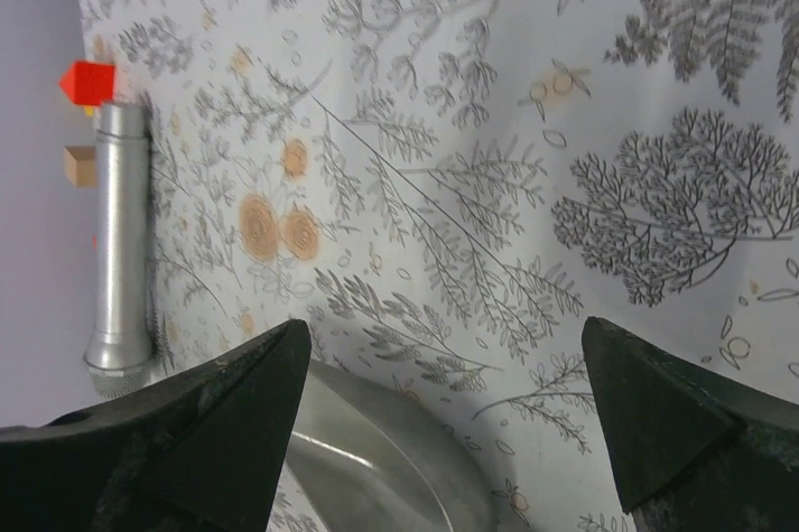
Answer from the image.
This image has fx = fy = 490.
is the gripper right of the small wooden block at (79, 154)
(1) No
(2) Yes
2
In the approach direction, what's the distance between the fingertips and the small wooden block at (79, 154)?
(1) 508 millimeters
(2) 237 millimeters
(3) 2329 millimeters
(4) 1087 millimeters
2
